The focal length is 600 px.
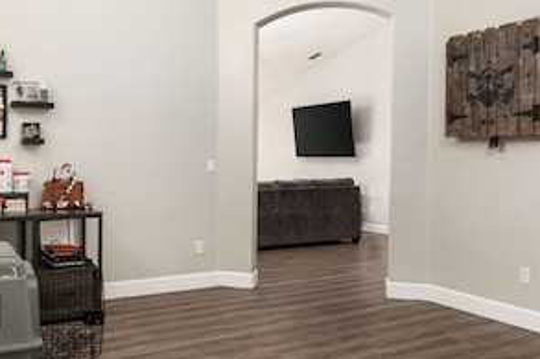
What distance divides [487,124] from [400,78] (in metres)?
0.88

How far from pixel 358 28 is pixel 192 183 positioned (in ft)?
18.1

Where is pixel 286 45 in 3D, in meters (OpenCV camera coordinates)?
(0.25, -2.28, 10.10)

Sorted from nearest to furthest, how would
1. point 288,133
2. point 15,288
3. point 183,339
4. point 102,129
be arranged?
point 15,288
point 183,339
point 102,129
point 288,133

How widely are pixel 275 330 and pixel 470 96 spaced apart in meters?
2.25

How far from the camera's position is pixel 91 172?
4.58 metres

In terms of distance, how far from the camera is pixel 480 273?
466 centimetres

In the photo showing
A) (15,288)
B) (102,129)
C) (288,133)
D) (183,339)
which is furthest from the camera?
(288,133)

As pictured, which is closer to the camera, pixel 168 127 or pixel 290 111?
pixel 168 127

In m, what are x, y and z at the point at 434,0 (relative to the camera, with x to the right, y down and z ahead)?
(1.31, -1.45, 4.94)

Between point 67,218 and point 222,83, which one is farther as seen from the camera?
point 222,83

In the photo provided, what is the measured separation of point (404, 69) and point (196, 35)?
178 centimetres

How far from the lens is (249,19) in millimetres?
5175

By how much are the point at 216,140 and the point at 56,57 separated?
1.55 m

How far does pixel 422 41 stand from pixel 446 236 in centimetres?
160

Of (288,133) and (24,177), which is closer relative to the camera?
(24,177)

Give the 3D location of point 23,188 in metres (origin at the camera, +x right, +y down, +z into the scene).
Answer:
(-1.79, 0.07, 4.17)

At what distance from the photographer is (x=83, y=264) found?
394 cm

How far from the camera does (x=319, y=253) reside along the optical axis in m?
7.54

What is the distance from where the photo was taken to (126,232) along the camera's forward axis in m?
4.77

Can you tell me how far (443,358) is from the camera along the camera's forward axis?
360cm

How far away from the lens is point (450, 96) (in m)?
4.74

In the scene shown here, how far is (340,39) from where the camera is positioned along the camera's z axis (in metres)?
10.1
